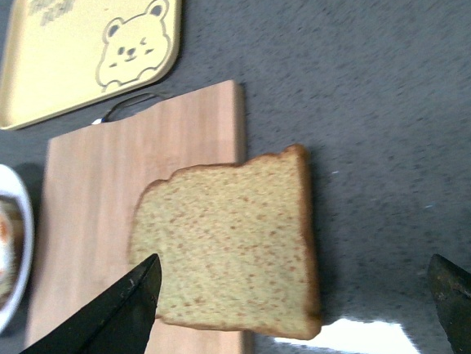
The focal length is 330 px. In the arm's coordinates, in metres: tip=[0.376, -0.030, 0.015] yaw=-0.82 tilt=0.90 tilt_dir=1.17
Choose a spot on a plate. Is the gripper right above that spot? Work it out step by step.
Plate: at (13, 190)
Where the gripper would land: (358, 272)
Offset right in the image ≈ -0.347 m
Offset up in the image ≈ 0.084 m
Image right, in the arm's axes = (cos(yaw), sin(yaw)) = (cos(-0.82), sin(-0.82)) = (0.682, -0.731)
Image up, in the arm's axes = (-sin(yaw), cos(yaw)) = (0.731, 0.682)
Move = offset right × image right + offset up × image up = -0.347 × (0.682, -0.731) + 0.084 × (0.731, 0.682) = (-0.175, 0.311) m
Target = tip + move = (0.376, -0.030) + (-0.175, 0.311) = (0.201, 0.281) m
Length of the move = √((-0.175)² + 0.311²) = 0.357 m
Lined up (within 0.02 m)? 0.357 ≥ 0.02, so no
